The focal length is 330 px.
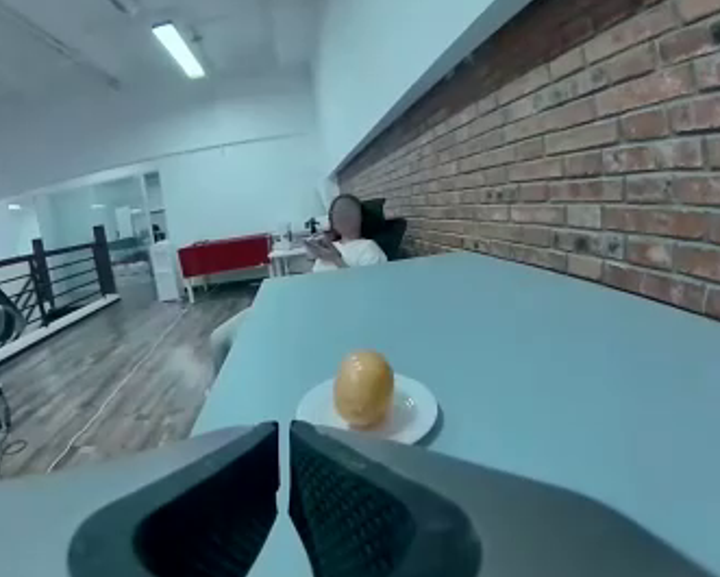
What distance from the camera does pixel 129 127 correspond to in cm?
357.2

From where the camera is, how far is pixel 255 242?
380.4 cm

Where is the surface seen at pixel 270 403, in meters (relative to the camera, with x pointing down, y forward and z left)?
(0.153, 0.411, 0.112)

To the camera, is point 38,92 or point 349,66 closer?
point 349,66

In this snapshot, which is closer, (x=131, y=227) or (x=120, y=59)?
(x=120, y=59)

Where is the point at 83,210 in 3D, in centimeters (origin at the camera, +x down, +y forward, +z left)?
(-119.9, 392.3, 429.5)

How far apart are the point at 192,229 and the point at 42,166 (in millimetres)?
2691

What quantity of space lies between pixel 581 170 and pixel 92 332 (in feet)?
13.575

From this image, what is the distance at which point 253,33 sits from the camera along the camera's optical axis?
2.927m

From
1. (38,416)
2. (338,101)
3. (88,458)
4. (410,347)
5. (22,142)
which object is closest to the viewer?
(410,347)

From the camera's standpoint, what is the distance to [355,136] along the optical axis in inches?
88.03

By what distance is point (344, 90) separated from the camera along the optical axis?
89.11 inches

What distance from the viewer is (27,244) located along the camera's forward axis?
3603 mm

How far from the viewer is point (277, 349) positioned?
0.584 meters

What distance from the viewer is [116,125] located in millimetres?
3508

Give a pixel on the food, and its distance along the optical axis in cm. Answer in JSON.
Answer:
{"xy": [360, 386], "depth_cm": 32.2}

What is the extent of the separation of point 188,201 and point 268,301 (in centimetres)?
399.5

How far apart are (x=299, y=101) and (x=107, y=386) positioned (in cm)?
409.3
